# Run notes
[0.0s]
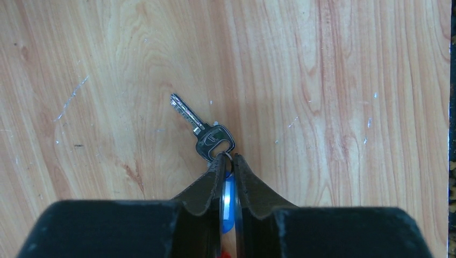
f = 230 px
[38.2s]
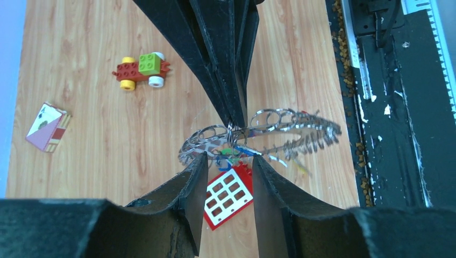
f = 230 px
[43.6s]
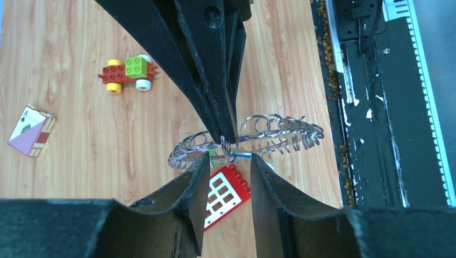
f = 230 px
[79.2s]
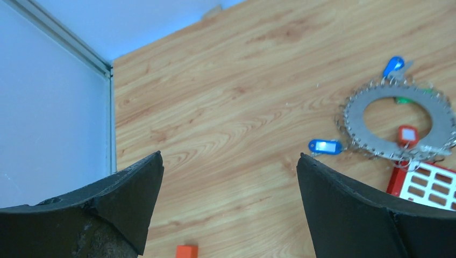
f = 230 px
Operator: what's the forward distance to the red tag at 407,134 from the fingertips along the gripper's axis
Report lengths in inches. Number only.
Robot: 4.5
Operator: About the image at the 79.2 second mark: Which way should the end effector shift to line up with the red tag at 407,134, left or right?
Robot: right
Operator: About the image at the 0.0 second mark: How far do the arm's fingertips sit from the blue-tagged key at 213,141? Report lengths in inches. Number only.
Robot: 0.6
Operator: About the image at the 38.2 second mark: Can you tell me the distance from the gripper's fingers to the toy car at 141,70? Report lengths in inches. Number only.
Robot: 13.3
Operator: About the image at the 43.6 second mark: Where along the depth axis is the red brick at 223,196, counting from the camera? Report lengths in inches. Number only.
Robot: 14.1
